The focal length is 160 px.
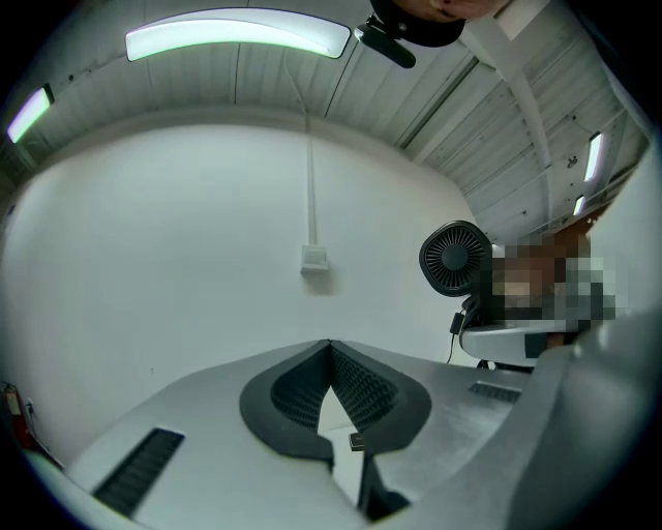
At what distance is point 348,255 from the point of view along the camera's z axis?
0.593 metres

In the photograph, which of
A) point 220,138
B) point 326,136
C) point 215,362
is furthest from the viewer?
point 326,136

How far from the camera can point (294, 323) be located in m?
0.451

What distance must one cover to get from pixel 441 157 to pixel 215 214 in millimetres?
2041

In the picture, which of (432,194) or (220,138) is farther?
(432,194)

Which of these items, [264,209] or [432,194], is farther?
[432,194]

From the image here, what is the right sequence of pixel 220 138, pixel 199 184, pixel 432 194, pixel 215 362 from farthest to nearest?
pixel 432 194
pixel 220 138
pixel 199 184
pixel 215 362

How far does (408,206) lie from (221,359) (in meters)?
1.114

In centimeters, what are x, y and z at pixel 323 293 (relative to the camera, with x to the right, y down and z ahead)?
(-2.6, 9.4, 51.4)

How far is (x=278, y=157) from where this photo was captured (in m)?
0.633

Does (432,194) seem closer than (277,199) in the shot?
No

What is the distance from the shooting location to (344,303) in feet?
1.734

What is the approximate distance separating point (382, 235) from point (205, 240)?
27.50 inches

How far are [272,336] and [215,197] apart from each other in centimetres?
53.3

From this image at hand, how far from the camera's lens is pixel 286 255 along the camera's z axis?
508 mm

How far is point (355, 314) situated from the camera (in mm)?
529

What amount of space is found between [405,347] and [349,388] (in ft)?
2.024

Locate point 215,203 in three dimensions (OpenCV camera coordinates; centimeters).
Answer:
(-41.9, -22.5, 47.1)

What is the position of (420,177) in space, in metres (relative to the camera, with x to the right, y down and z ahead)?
(0.746, -0.734, 1.100)

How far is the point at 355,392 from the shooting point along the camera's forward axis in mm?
78

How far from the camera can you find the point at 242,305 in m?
0.414

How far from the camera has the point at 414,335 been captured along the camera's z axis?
1.936 ft
